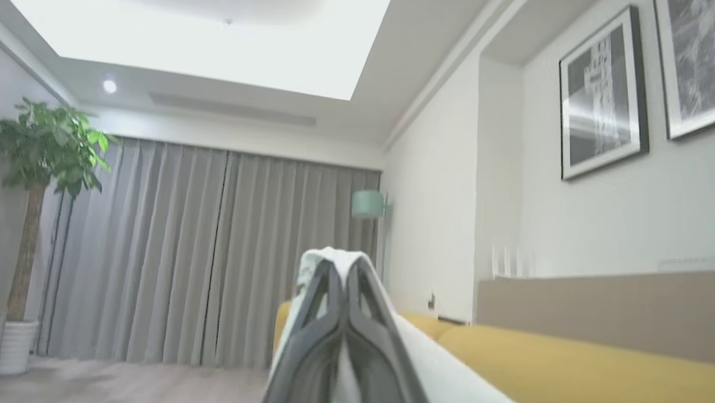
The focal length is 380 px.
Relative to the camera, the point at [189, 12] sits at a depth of 2.29 m.
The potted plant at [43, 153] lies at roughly 2.48 m from the camera.
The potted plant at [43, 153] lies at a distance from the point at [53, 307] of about 1.41 m.
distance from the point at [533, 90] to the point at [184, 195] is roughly 2.95 m
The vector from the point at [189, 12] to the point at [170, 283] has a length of 2.21 m.
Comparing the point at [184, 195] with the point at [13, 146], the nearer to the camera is the point at [13, 146].
